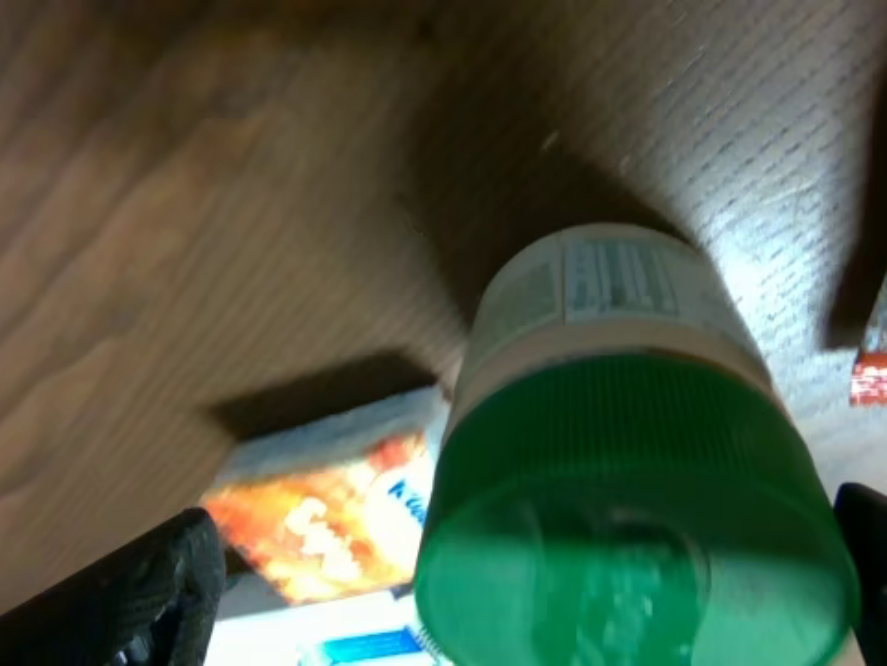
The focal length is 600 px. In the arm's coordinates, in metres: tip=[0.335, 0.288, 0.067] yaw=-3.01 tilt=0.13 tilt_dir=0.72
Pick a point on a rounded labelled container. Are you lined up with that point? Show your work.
Rounded labelled container: pixel (634, 546)
Going straight down, the gripper lands at: (510, 550)
Gap right in the picture ≈ 0.018 m
Gap up in the picture ≈ 0.012 m
Picture right, in the arm's axes = (cos(yaw), sin(yaw)) = (cos(-3.01), sin(-3.01)) = (-0.991, -0.131)
Picture up, in the arm's axes = (-sin(yaw), cos(yaw)) = (0.131, -0.991)
Move = gap right × picture right + gap up × picture up = 0.018 × (-0.991, -0.131) + 0.012 × (0.131, -0.991) = (-0.016, -0.014) m
New position = tip + move = (0.335, 0.288) + (-0.016, -0.014) = (0.319, 0.274) m
Distance to move = √((-0.016)² + (-0.014)²) = 0.021 m
Lined up (within 0.02 m)? 0.021 ≥ 0.02, so no
